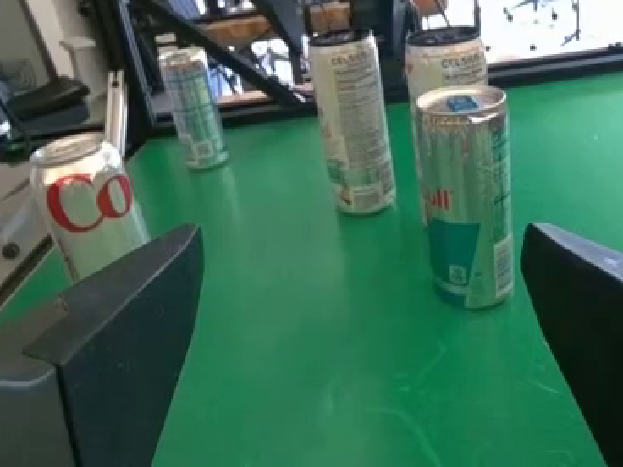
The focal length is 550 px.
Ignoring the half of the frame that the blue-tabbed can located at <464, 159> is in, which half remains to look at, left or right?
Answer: Left
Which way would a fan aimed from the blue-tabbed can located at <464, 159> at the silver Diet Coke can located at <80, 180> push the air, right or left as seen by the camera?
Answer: Left
